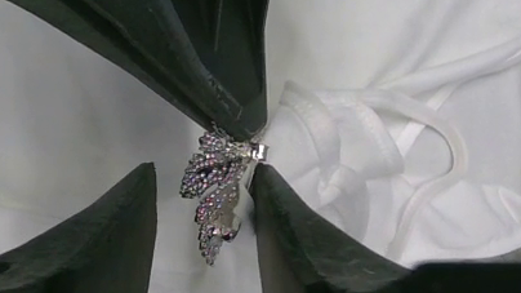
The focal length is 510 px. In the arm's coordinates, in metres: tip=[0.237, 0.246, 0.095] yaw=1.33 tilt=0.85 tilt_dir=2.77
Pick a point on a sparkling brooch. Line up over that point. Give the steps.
Sparkling brooch: pixel (225, 159)
Where the gripper would land: (202, 175)
Offset right in the picture ≈ 0.004 m
Offset up in the picture ≈ 0.006 m
Picture right, in the arm's axes = (cos(yaw), sin(yaw)) = (cos(1.33), sin(1.33)) = (0.238, 0.971)
Picture up, in the arm's axes = (-sin(yaw), cos(yaw)) = (-0.971, 0.238)
Move = offset right · picture right + offset up · picture up = 0.004 · (0.238, 0.971) + 0.006 · (-0.971, 0.238) = (-0.005, 0.005) m
Target = tip + move = (0.237, 0.246) + (-0.005, 0.005) = (0.232, 0.251) m
Distance to move = √((-0.005)² + 0.005²) = 0.007 m
Lined up before the move (within 0.02 m)? 0.007 < 0.02, so yes
